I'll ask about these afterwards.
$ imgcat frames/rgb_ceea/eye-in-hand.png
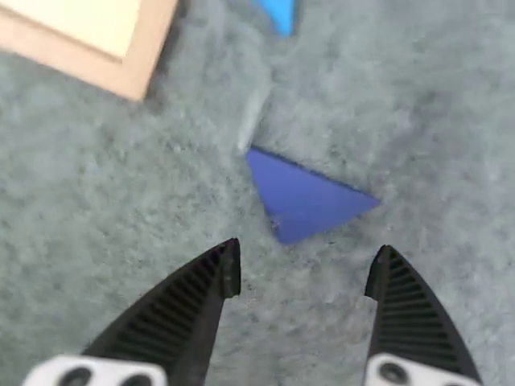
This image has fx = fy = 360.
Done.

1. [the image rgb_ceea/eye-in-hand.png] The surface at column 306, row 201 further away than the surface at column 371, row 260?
No
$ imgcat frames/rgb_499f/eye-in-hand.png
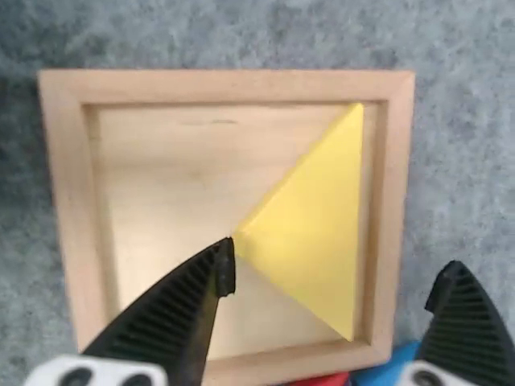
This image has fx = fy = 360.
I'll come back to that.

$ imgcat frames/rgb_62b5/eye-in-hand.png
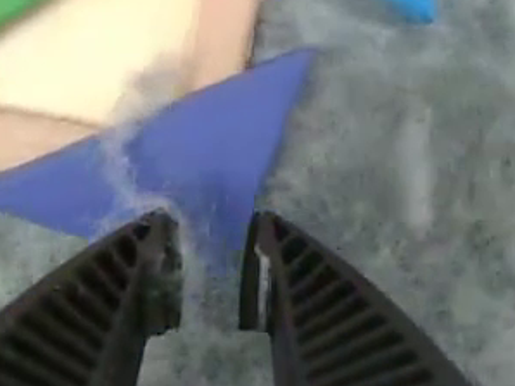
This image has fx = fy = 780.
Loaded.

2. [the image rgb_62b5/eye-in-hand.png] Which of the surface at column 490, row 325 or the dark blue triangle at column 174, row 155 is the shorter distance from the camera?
The dark blue triangle at column 174, row 155
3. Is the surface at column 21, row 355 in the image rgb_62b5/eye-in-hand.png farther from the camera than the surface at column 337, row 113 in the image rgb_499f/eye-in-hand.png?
No
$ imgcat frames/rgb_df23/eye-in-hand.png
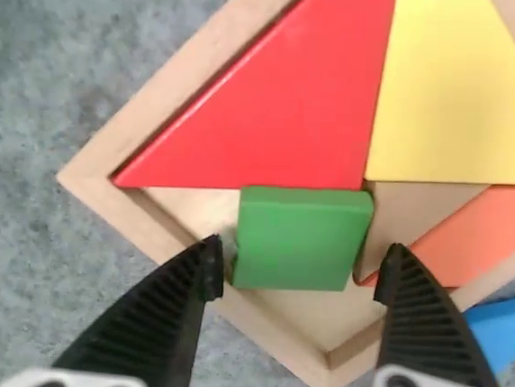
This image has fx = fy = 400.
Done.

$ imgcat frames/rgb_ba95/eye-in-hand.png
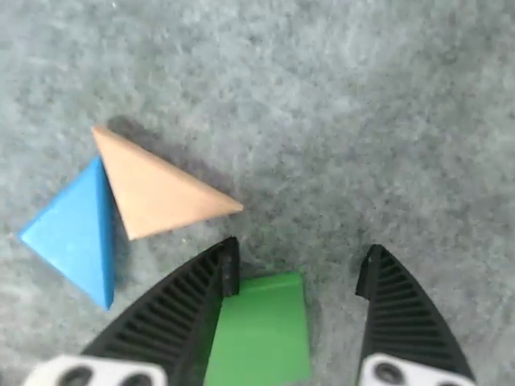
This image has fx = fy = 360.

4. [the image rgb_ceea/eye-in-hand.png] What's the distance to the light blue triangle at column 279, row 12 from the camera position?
About 5.1 inches
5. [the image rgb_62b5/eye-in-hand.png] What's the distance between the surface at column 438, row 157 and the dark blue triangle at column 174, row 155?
About 2.5 inches
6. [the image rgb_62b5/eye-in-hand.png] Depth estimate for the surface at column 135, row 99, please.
About 5.6 inches
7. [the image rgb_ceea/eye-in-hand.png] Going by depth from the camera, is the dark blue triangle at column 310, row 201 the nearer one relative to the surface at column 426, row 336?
No
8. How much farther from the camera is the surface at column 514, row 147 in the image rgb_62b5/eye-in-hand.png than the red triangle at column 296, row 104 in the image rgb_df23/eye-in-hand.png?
2.8 inches
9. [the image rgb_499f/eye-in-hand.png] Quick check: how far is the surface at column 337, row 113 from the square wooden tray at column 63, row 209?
About 4.1 inches
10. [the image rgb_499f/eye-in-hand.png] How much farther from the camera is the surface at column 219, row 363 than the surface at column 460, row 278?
About 1.8 inches
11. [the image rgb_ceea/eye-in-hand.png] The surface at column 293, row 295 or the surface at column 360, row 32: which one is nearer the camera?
The surface at column 360, row 32
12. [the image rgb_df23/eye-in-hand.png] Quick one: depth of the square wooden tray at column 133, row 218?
About 4.7 inches
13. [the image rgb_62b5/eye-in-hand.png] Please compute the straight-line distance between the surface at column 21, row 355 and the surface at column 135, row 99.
About 2.3 inches
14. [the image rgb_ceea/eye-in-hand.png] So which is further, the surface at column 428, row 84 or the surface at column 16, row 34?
The surface at column 428, row 84
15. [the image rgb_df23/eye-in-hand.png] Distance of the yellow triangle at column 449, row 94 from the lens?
About 4.2 inches
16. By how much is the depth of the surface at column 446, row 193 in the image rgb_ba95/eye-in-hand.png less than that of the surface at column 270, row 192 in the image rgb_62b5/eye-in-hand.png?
1.7 inches
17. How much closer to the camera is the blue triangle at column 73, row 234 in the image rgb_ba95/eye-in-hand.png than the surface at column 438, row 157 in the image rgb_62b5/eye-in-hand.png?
2.6 inches
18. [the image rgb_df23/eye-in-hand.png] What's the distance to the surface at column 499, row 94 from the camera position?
About 4.2 inches
